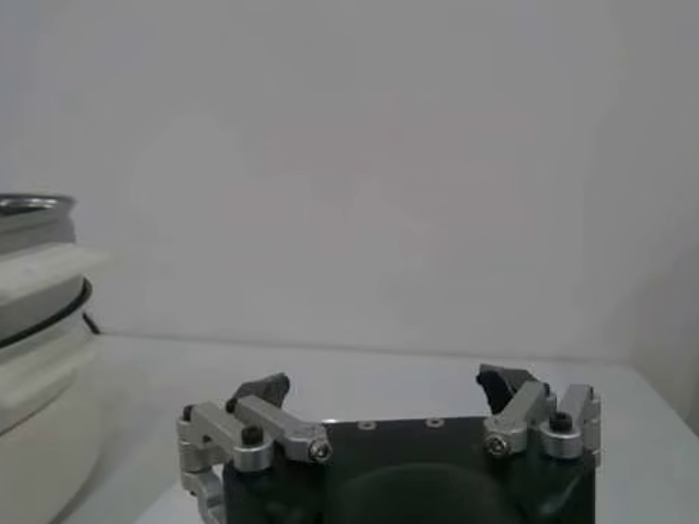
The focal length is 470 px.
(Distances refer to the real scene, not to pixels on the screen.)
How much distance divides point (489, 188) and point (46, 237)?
43.5 cm

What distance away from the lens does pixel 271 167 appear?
58.0cm

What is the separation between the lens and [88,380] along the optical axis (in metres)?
0.38

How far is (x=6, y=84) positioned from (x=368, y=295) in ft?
1.77

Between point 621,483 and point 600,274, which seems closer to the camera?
point 621,483

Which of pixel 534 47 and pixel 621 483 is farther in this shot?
pixel 534 47

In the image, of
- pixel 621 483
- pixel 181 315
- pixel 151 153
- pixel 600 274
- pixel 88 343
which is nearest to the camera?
pixel 88 343

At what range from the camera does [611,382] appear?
52.8 centimetres

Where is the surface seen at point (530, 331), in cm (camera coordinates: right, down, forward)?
(22.6, 8.6, 57.9)

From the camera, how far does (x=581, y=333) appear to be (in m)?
0.57

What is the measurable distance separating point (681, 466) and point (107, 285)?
69.7 cm

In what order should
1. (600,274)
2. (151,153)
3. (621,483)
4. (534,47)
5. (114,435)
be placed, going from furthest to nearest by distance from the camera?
(151,153) > (600,274) > (534,47) > (114,435) > (621,483)

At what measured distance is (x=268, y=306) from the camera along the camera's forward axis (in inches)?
24.88

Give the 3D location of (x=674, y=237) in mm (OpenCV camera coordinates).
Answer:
(369, -28, 521)

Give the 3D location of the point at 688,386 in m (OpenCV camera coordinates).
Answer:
(0.418, 0.153, 0.561)

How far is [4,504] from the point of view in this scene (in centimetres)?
29.9

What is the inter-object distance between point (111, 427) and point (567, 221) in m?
0.53

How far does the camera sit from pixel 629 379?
0.53 meters

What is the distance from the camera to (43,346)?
0.999ft

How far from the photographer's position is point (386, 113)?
21.25 inches

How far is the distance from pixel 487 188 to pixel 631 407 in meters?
0.28
